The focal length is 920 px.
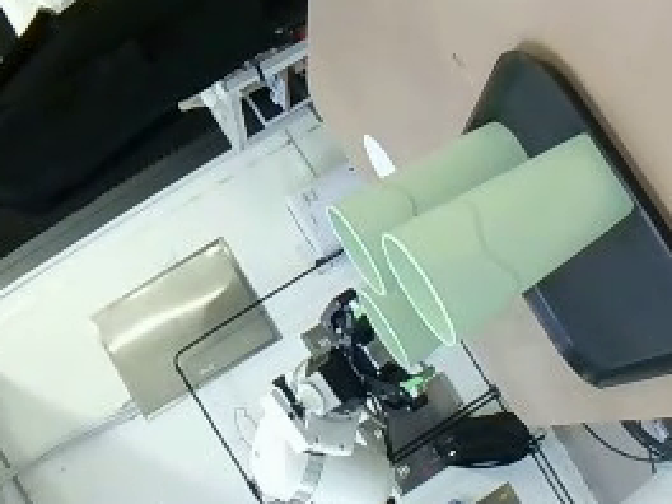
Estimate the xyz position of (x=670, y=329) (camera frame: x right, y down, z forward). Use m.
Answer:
(0.250, 0.055, 0.658)

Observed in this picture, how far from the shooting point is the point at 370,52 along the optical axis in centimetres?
98.5

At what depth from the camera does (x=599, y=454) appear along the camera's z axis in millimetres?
3923

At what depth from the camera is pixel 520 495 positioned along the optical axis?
426.1 cm

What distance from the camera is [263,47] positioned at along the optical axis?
2.714m

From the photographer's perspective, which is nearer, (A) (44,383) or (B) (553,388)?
(B) (553,388)

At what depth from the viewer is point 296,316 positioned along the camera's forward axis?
460.0 centimetres

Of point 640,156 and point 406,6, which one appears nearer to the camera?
point 640,156

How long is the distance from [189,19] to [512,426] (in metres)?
2.492

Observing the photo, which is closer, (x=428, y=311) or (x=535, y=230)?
(x=535, y=230)

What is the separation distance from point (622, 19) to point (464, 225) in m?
0.161

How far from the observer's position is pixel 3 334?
4.561m

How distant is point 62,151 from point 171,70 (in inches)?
15.72

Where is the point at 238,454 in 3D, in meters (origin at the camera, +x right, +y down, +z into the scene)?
(-0.481, 0.977, 4.397)

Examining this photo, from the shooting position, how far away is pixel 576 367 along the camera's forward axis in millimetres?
876

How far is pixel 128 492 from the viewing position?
4343mm

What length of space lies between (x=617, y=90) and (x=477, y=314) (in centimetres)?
16.7

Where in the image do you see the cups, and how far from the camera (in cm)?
[469, 225], 57.4 cm
